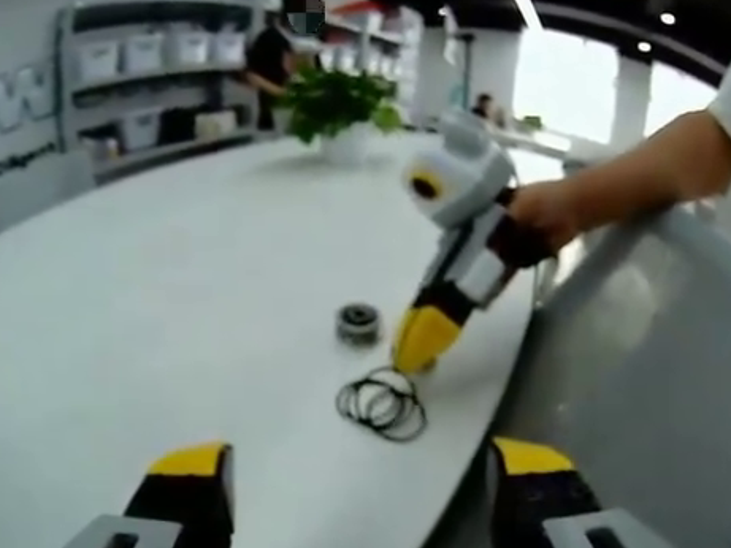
distance camera the surface at <573, 38>
309 cm.

Say the depth of the surface at <260, 463>.
19 cm.

At what distance from the camera does the surface at <511, 315> appear?
34 cm.

Of the surface at <235, 382> and the surface at <203, 338>, which one is farther from the camera?
The surface at <203, 338>.

Which one is closer up, the surface at <241, 175> or the surface at <183, 219>?
The surface at <183, 219>.

Give an estimate of the distance between the surface at <260, 463> and the surface at <241, 175>.
80 cm.

